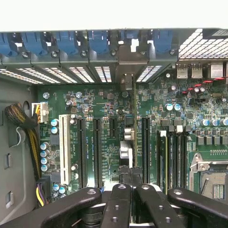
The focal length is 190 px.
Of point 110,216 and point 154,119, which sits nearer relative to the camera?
point 110,216

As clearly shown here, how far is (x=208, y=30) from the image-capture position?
4.10 inches

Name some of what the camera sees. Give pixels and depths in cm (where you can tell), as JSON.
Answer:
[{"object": "gpu", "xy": [129, 135]}, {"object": "CPU socket", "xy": [216, 178], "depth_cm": 23.7}]

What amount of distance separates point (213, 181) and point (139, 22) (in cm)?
23.0

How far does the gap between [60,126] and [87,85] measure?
2.40 inches

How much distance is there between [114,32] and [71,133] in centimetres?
15.1

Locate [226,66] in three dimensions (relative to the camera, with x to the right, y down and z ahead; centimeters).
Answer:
(12.8, -5.4, 20.7)

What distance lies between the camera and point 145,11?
0.289 ft

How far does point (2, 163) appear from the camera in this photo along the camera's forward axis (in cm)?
17.6

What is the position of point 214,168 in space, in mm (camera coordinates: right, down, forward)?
(130, 71, 237)

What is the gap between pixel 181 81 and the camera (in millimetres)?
234

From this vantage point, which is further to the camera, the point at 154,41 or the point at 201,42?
the point at 201,42

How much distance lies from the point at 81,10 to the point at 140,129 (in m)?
0.171

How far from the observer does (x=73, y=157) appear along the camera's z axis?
23.9cm

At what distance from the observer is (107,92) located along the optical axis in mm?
239

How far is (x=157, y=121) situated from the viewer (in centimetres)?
23.8

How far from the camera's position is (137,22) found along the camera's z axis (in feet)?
0.290

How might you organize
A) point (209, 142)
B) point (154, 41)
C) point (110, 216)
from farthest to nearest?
point (209, 142) → point (154, 41) → point (110, 216)
